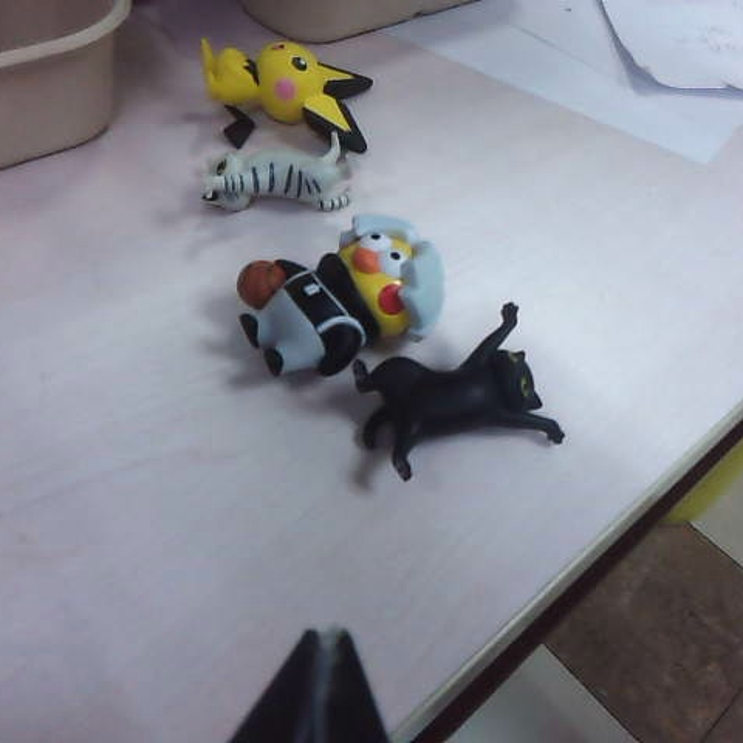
tool tip to the dark doll at <489, 390>, distance please
(Unit: mm) -> 112 mm
